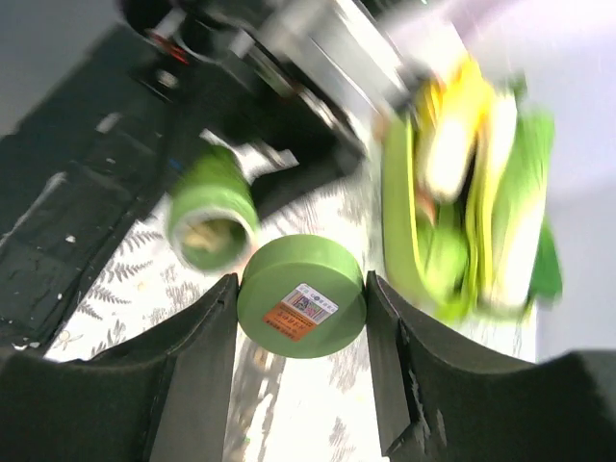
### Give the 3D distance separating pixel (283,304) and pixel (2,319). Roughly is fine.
293 mm

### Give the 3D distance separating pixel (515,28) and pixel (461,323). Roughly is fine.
496 mm

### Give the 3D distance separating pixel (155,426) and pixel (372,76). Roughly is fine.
142 mm

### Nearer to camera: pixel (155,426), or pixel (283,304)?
Looks like pixel (155,426).

